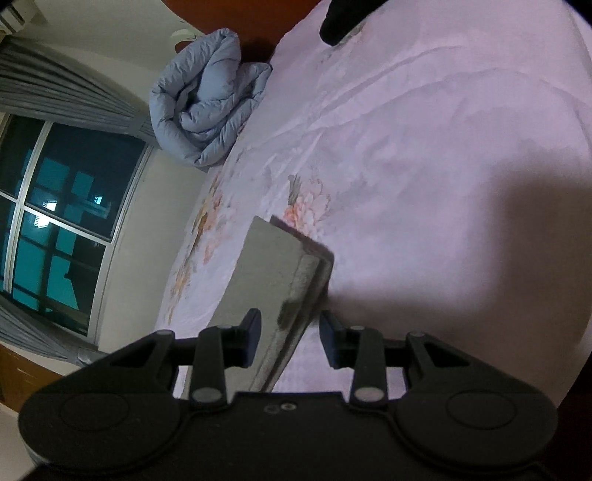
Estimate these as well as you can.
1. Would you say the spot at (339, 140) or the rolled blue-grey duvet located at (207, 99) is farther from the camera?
The rolled blue-grey duvet located at (207, 99) sits farther back.
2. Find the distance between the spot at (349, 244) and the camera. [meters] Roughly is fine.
Roughly 0.17 meters from the viewpoint.
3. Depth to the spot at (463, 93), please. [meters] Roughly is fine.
It's roughly 0.12 meters from the lens.
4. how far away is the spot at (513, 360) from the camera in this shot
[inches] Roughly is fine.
Depth: 3 inches.
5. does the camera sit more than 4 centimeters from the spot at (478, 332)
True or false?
True.
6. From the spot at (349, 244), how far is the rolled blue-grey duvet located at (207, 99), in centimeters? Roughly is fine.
approx 82 centimeters
